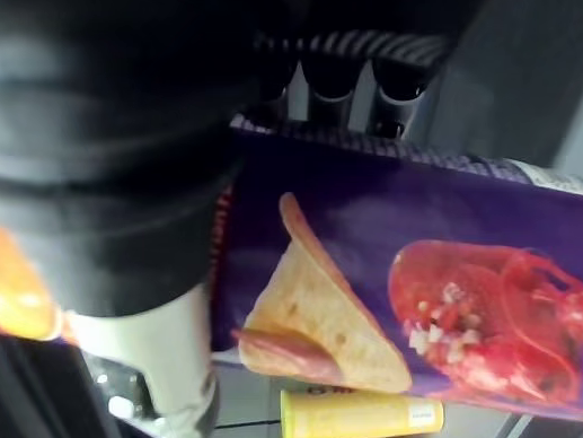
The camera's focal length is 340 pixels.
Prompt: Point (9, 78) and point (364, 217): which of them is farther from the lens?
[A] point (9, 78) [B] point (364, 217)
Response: B

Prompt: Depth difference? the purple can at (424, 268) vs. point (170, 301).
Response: 3 centimeters

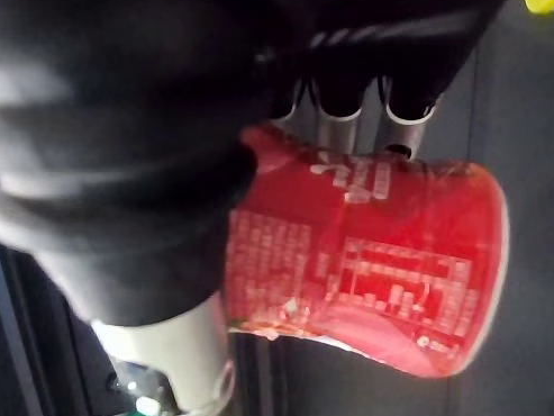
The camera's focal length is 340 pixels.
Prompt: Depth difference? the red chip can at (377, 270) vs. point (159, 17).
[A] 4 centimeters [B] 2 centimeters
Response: A

